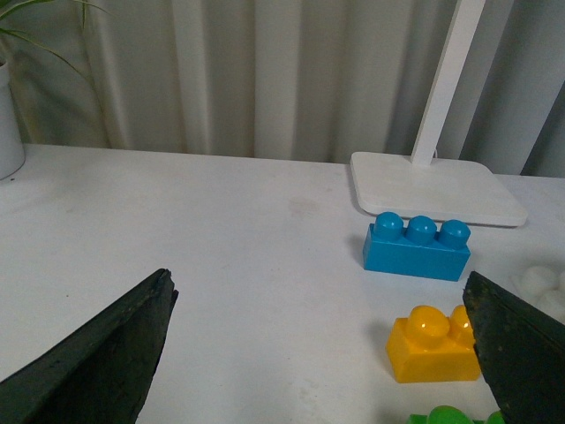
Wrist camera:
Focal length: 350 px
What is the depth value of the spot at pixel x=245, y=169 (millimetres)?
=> 543 millimetres
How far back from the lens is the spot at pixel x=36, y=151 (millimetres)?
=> 543 millimetres
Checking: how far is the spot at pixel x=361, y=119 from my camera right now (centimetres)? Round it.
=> 60 centimetres
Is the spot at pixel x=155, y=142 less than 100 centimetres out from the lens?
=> Yes
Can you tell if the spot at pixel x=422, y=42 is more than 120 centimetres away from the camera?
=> No
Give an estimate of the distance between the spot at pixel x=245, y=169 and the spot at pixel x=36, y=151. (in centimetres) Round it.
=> 33 centimetres
